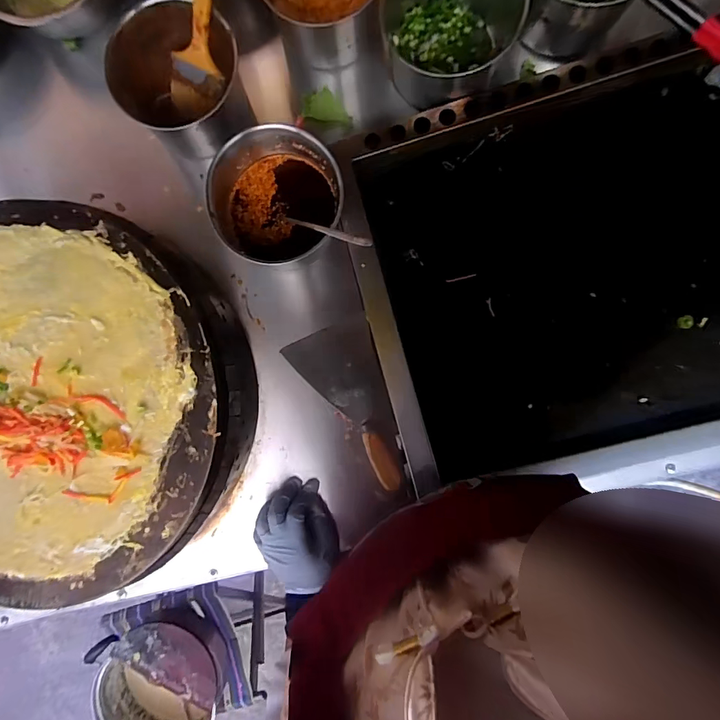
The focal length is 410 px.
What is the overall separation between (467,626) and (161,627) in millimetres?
851

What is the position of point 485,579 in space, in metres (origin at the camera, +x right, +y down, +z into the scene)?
(0.073, 0.130, 0.252)

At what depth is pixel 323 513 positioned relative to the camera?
51.8 centimetres

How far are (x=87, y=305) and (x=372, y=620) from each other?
40.4 cm

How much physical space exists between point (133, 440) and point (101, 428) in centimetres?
3.9

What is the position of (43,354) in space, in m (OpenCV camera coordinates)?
(-0.347, -0.006, 0.431)

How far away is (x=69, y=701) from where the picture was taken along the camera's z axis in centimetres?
157.1

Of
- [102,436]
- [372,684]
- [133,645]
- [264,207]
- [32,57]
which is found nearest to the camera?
[372,684]

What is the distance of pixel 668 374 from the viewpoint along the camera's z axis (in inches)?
20.18

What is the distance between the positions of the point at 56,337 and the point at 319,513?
1.180 ft

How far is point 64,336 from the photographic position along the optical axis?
1.404 feet

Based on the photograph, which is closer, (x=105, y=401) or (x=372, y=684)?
(x=372, y=684)

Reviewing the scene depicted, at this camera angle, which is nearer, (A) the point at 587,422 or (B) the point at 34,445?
(B) the point at 34,445

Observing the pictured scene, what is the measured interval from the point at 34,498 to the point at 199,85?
0.512 meters

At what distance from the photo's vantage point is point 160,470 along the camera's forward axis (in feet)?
1.416

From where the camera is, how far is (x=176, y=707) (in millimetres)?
960

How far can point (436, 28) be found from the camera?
19.96 inches

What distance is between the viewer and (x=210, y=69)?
1.524 ft

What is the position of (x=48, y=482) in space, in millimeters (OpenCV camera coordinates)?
(-342, 134, 433)

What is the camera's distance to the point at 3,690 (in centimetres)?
161.1

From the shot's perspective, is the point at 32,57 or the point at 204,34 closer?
the point at 204,34

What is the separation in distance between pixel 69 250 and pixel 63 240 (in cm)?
1.3

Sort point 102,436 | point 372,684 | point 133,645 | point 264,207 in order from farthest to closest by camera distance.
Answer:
point 133,645, point 264,207, point 102,436, point 372,684
